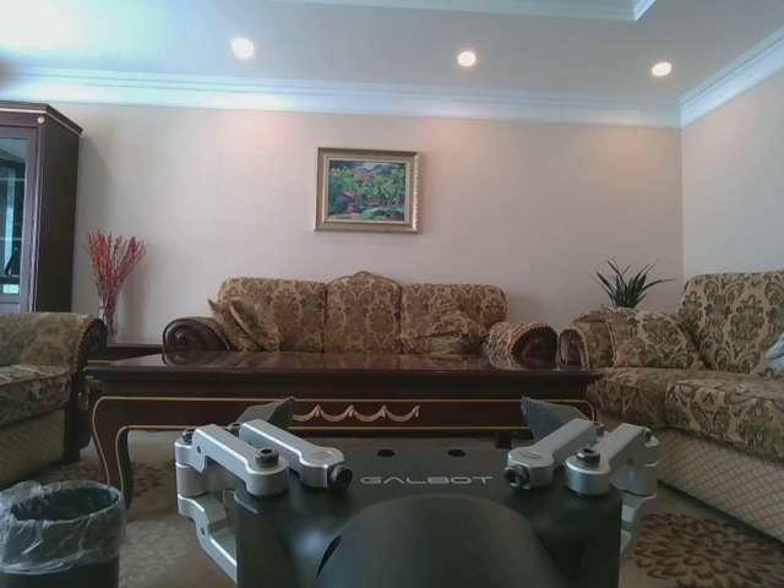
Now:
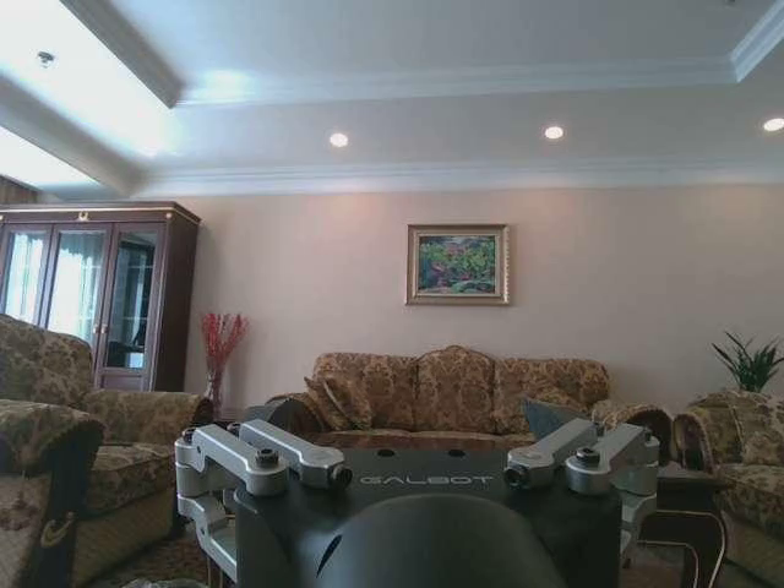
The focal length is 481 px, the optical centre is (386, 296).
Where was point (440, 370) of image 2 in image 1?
[348, 295]
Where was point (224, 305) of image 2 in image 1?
[115, 227]
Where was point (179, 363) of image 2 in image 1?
[64, 289]
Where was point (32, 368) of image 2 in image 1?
out of view
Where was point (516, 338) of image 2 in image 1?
[423, 265]
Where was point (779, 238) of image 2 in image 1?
[656, 178]
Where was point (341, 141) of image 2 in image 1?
[246, 49]
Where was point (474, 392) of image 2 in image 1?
[382, 316]
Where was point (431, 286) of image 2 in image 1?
[341, 211]
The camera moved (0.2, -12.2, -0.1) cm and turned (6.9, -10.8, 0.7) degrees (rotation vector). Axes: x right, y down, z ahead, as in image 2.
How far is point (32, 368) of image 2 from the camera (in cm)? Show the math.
Same point in image 1: out of view, so can't triangulate
Depth ≈ 202.7 cm
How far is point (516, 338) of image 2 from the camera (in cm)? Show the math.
Same point in image 1: (423, 265)
Lens distortion: small
With the camera's turn undone = (423, 265) rotated by (-6.9, 10.8, -0.7) degrees = (517, 322)
Disparity in y = 322 − 338 = -16 px
Pixels from centre = 322 − 296 = 26 px
Depth = (focal length × move down − pixels from centre × move ahead) / disparity = (481 × (-12.2) − 26 × (-0.1)) / (-16) = (-5868.2 − (-2.6)) / (-16) = -5865.6 / (-16) = 366.6 cm
